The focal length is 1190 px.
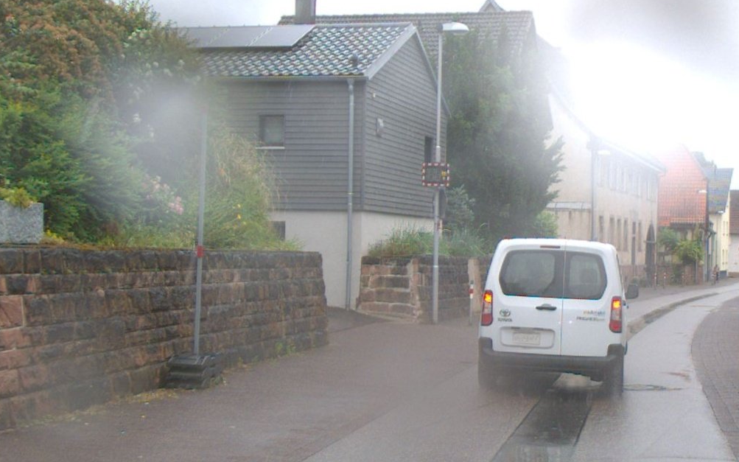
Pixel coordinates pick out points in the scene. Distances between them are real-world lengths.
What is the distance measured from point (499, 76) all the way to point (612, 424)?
23.8 m

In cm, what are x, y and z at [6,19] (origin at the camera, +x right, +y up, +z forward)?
(-385, 214, 1328)

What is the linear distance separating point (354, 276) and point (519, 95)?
1049cm

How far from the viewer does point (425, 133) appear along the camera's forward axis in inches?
1218

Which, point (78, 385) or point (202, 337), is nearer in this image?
point (78, 385)

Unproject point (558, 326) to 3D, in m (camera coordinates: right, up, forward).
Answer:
(2.17, -1.05, 13.54)

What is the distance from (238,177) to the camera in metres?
19.4

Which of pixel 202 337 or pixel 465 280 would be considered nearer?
pixel 202 337

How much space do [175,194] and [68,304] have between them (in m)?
4.64

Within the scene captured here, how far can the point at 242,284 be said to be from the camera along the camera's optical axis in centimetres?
1586

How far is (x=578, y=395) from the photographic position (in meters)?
16.4

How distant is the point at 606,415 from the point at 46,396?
243 inches

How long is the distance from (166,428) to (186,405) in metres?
1.60

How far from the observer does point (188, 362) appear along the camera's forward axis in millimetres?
13228

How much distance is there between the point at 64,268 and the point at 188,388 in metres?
2.43

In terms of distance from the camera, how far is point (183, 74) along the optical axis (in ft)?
51.8

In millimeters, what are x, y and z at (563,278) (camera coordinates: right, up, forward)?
(2241, -519, 13630)

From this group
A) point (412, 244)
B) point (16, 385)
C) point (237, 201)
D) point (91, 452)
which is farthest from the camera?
point (412, 244)

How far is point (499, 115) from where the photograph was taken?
3411 centimetres

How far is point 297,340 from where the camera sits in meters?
17.8

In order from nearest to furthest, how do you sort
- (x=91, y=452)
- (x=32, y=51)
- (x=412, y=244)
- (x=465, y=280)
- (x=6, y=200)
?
(x=91, y=452) < (x=6, y=200) < (x=32, y=51) < (x=412, y=244) < (x=465, y=280)

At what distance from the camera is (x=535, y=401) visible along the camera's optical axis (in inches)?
535

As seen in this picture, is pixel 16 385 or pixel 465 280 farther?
pixel 465 280
